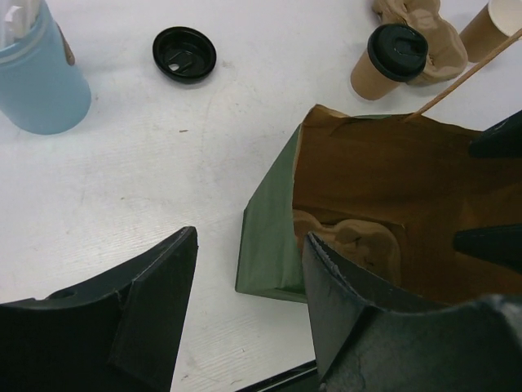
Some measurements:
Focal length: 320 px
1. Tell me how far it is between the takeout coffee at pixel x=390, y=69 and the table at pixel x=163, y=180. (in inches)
13.5 in.
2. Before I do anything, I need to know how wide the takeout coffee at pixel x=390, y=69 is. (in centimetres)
7.8 cm.
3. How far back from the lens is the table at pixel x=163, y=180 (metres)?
0.430 m.
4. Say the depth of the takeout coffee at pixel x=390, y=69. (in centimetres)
43.6 cm.
